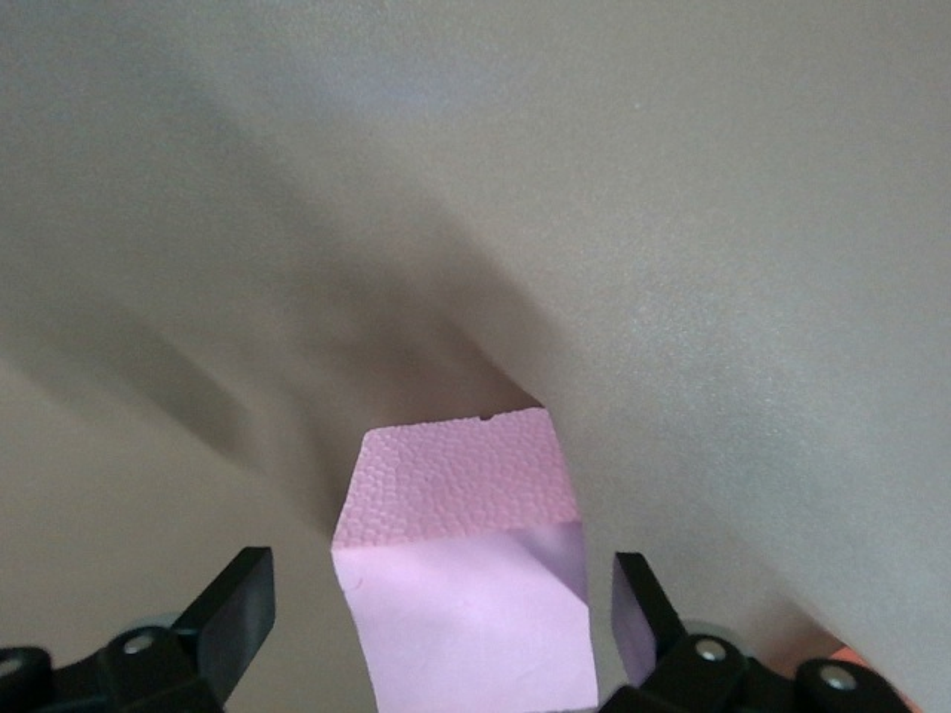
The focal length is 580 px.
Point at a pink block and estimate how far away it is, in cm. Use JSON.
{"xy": [461, 542], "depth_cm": 13.4}
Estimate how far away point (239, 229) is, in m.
0.17
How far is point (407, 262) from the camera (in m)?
0.17
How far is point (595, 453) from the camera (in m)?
0.19
